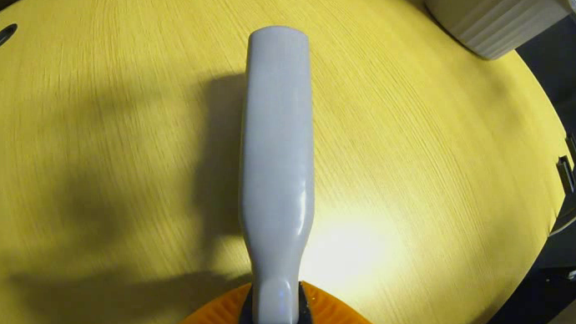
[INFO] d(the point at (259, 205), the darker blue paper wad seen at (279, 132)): not found
